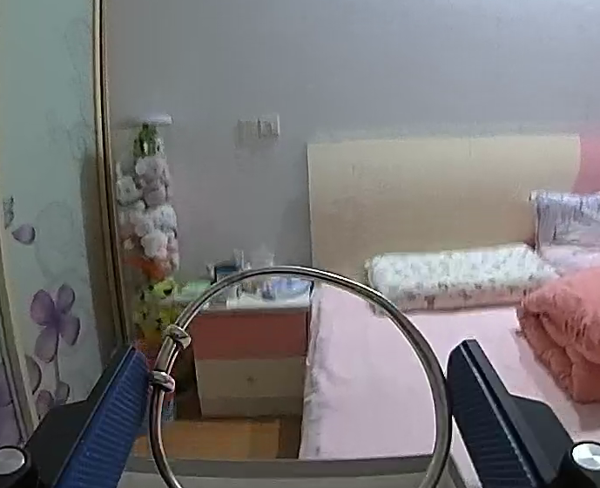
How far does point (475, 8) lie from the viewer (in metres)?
2.066

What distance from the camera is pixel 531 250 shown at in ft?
6.729

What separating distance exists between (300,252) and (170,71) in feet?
3.135

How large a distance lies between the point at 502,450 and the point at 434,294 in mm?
1702

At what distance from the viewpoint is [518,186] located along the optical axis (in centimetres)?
207.3

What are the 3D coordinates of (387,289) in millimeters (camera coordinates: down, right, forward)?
(153, 293, 1777)

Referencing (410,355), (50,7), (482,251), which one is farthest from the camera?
(482,251)

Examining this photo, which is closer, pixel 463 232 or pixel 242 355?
pixel 242 355

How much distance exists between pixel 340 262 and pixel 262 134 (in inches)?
24.32

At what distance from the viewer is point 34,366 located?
1580 millimetres

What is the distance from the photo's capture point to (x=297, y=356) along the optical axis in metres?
1.937

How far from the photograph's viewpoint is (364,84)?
7.033ft

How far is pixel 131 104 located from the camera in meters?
2.212

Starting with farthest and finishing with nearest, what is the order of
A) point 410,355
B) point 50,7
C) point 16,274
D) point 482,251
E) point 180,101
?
point 180,101, point 482,251, point 50,7, point 16,274, point 410,355

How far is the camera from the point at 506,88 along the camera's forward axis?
82.78 inches

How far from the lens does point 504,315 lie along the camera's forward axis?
5.301ft

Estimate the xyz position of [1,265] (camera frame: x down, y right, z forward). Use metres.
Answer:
(0.074, -0.892, 1.433)

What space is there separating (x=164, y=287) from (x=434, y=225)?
1.106 m

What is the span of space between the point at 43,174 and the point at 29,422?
2.771 feet

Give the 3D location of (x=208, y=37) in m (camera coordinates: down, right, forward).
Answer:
(-0.876, -0.392, 2.157)

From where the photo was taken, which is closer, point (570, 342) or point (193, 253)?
point (570, 342)

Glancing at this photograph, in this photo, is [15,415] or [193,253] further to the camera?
[193,253]

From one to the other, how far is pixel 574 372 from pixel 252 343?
1183 millimetres
